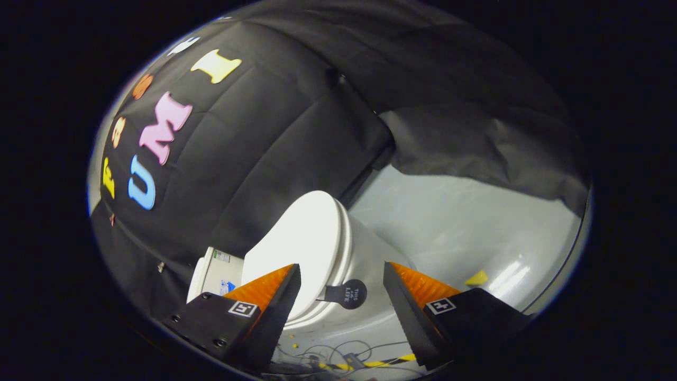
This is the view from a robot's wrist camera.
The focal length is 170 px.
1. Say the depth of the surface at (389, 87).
53 cm
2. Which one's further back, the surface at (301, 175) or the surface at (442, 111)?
the surface at (301, 175)
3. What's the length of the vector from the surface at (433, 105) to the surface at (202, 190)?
116 cm
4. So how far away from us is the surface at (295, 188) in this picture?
92 cm
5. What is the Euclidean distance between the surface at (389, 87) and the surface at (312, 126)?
44 cm
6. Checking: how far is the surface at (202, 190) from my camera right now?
69 cm
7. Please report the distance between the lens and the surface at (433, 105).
45 cm
